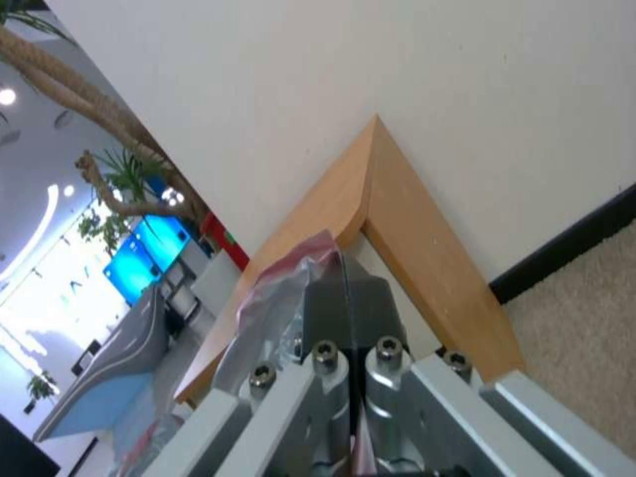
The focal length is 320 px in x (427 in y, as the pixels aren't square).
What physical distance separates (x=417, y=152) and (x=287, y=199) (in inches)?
11.56

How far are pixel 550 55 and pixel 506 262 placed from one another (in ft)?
1.023

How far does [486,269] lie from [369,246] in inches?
19.11

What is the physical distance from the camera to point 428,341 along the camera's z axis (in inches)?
15.09

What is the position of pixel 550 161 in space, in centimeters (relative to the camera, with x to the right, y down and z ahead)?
(43.9, -11.2, 61.2)

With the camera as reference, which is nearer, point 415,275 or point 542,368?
point 415,275

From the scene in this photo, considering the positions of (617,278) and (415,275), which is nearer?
(415,275)

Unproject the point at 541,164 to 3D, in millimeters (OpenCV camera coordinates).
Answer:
(425, -109, 617)

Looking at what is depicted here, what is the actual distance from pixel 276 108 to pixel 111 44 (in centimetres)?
38.6

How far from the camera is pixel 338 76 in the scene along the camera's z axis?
2.077 feet

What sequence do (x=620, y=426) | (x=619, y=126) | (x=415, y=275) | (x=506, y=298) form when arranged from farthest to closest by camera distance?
(x=506, y=298) > (x=619, y=126) > (x=620, y=426) > (x=415, y=275)

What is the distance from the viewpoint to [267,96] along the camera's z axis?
2.219ft

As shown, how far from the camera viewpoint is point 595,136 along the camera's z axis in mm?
582

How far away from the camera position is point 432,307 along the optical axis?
1.214ft

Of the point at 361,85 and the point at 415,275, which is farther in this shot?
the point at 361,85

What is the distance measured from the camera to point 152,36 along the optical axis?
68.1 centimetres

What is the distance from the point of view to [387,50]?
0.599 m

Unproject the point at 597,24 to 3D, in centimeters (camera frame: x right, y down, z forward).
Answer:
(45.2, -26.3, 52.5)

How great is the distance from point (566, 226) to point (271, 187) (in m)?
0.619

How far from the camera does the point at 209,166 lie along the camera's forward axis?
30.19 inches

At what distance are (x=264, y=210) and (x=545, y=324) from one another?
61.9cm

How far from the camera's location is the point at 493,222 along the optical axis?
676 millimetres

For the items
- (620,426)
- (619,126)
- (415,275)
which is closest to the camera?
(415,275)
